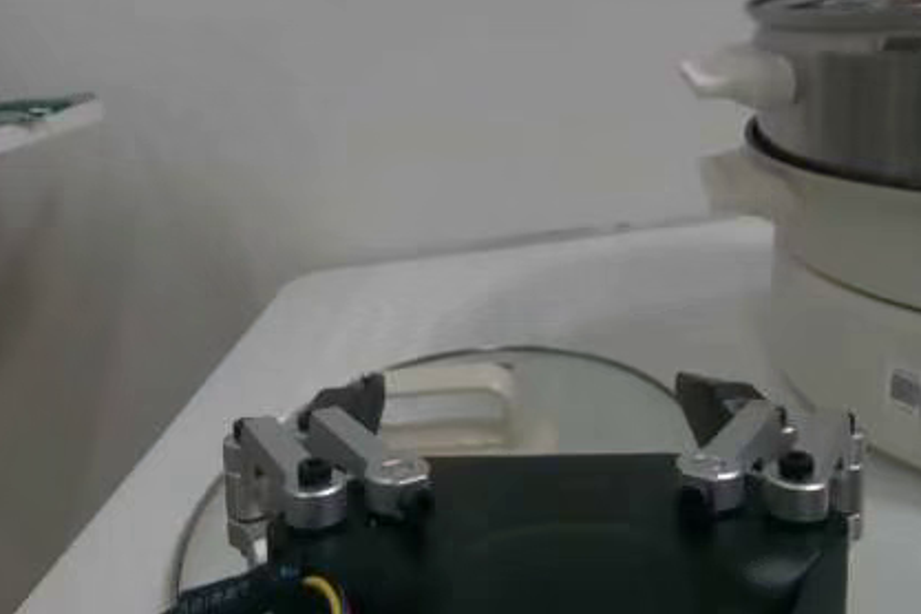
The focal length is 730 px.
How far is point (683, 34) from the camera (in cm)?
65.8
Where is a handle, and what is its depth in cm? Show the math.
Position in the image: (745, 76)
Edges: (685, 77), (794, 77)
Span in pixels = 794 - 685 = 109 px
Physical span ≈ 5.1 cm
Distance from the camera = focal length × physical span / span in pixels = 730 × 5.1 / 109 = 34.2 cm
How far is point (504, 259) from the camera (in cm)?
69.9
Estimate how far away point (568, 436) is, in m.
0.418
